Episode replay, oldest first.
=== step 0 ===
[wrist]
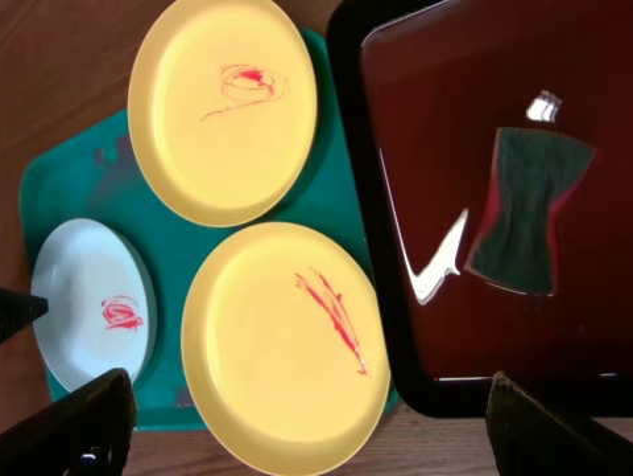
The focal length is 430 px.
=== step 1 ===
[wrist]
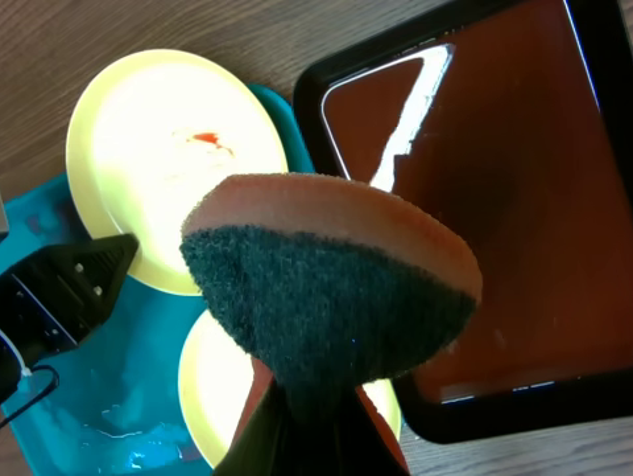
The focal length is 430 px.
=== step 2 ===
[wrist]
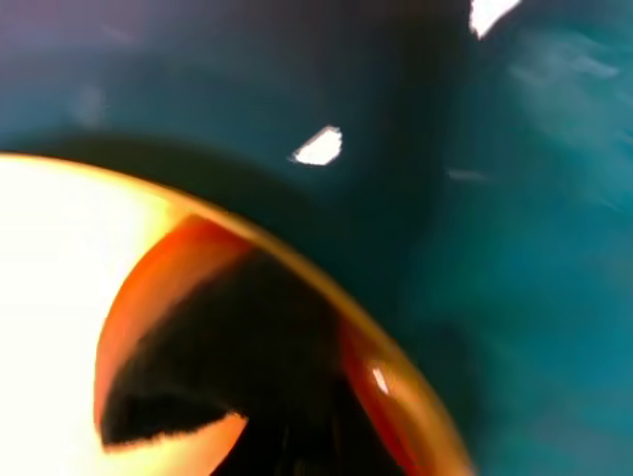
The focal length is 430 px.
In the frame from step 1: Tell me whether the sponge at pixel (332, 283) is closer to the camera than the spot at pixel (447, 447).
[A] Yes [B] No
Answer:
A
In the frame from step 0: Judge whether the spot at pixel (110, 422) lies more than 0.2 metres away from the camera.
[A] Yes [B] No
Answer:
B
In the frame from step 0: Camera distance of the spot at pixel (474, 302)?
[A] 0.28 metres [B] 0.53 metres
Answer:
A
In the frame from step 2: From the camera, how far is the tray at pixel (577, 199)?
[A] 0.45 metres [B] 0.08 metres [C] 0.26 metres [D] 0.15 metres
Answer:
B
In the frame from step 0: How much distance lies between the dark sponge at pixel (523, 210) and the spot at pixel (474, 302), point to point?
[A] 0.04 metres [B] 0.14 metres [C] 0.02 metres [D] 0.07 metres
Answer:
D
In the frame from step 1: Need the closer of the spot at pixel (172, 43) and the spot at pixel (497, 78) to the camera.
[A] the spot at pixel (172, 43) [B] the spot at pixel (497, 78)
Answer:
B
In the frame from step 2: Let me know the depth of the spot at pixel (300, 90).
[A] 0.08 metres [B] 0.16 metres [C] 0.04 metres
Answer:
A
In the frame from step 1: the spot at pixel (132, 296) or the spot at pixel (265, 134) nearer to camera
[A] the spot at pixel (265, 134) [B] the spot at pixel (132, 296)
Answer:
A
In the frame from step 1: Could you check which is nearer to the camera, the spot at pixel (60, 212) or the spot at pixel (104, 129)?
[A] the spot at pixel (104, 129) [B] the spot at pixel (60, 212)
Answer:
A
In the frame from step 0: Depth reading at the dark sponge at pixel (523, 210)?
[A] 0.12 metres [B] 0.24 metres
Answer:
B
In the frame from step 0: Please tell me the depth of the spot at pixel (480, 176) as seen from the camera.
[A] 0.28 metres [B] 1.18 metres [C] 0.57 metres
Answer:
A
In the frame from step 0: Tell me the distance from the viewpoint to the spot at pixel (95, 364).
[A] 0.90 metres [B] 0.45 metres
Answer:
B
